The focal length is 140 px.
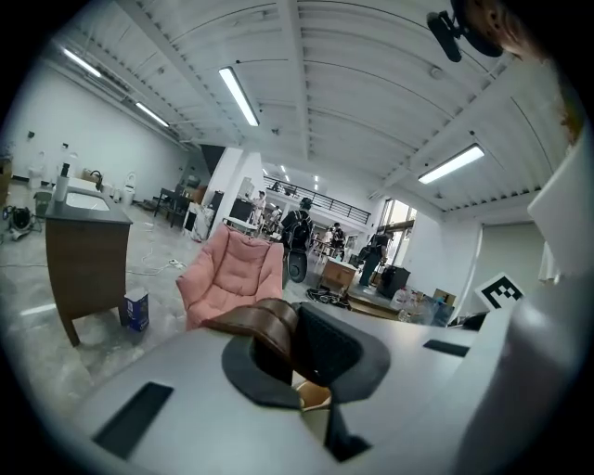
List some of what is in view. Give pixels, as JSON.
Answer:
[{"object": "strap", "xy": [264, 320]}]

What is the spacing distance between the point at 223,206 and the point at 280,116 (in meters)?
2.328

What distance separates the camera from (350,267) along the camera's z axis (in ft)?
8.438

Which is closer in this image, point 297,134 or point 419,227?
point 297,134

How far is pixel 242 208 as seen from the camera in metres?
3.329

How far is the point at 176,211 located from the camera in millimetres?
3086

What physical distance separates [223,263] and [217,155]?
4.317m

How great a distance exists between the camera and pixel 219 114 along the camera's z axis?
2.147m

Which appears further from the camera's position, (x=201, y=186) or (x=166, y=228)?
(x=201, y=186)

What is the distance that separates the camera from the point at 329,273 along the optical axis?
2.663m

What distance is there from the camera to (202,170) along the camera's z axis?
156.66 inches

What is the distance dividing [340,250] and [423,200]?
260.9 centimetres

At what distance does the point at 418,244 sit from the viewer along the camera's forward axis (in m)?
3.377

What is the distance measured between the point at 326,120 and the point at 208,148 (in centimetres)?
400.1

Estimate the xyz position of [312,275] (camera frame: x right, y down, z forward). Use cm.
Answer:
(34.8, 86.7, 305.3)

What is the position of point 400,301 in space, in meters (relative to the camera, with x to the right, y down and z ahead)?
(2.302, 1.441, 2.537)

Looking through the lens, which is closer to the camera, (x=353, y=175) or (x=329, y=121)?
(x=329, y=121)

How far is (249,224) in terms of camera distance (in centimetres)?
307.7
